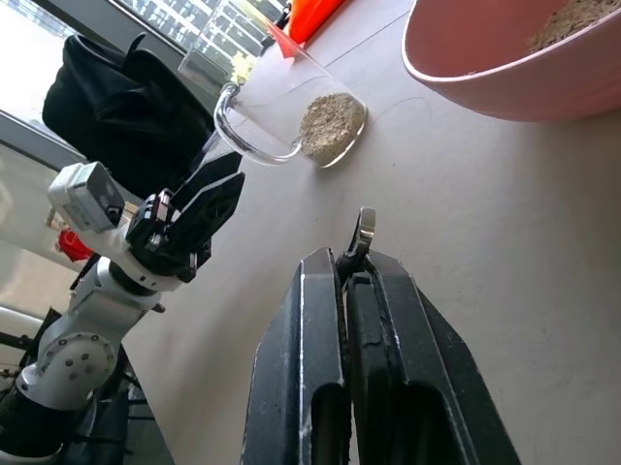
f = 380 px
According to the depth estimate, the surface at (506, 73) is 4.4 inches from the camera.
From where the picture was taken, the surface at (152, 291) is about 12.3 inches away.
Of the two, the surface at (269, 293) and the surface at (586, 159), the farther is the surface at (269, 293).
